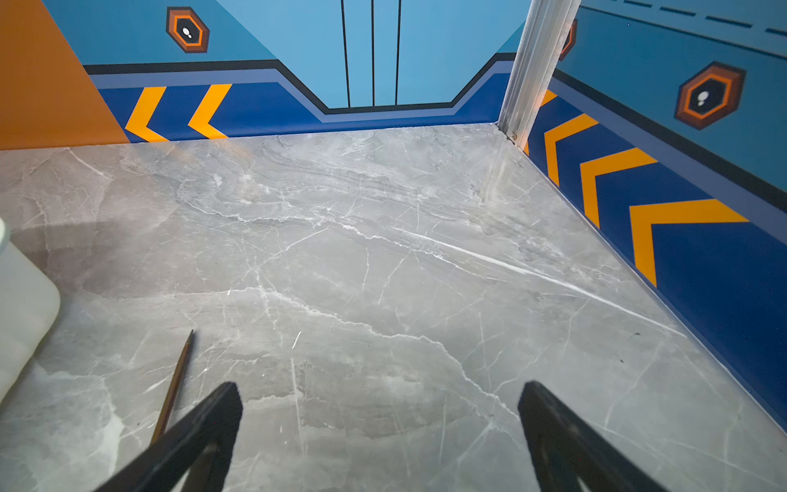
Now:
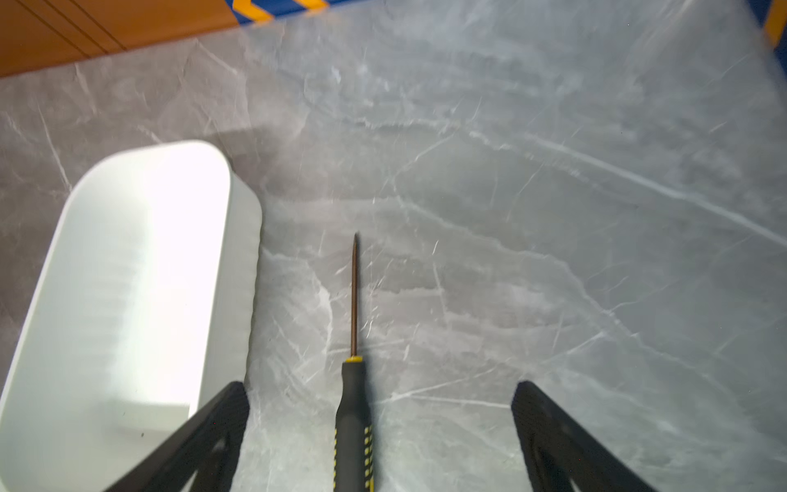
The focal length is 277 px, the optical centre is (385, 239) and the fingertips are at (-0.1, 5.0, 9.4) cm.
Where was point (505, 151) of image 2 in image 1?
[376, 240]
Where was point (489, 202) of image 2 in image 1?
[361, 286]
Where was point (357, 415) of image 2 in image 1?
out of view
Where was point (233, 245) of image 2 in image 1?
out of view
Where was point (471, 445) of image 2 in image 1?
out of view
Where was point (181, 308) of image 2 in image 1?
out of view
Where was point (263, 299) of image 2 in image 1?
out of view
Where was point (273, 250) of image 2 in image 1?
[52, 367]
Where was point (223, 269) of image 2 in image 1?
out of view
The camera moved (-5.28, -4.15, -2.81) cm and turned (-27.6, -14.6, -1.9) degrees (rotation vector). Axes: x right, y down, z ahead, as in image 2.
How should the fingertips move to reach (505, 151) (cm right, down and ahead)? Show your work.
Match in image 1: (376, 240)
Lens distortion: small, but non-square pixels can throw off triangulation
Depth ≈ 25.1 cm
Right of the camera ≈ 10.9 cm
Down from the camera ≈ -7.5 cm
From the fingertips = (right, down, depth) − fingertips = (10.9, -7.5, 25.1) − (-0.1, 5.0, 9.4) = (11.0, -12.5, 15.7) cm
Between the fingers? no
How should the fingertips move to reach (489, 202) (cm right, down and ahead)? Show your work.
Match in image 1: (361, 286)
Lens distortion: small
Without the rotation = (361, 286) rotated by (27.6, 14.6, 1.9) degrees = (435, 149)
Disparity in x = 435 − 489 = -54 px
Pixels from centre = 435 − 385 = 50 px
Depth = (focal length × move right − pixels from centre × move ahead) / disparity = (277 × (-5.28) − 50 × (-2.81)) / (-54) = (-1462.56 − (-140.5)) / (-54) = -1322.06 / (-54) = 24.5 cm
Right of the camera ≈ 9.2 cm
Down from the camera ≈ -3.0 cm
From the fingertips = (right, down, depth) − fingertips = (9.2, -3.0, 24.5) − (-0.1, 5.0, 9.4) = (9.3, -8.0, 15.1) cm
Between the fingers? no
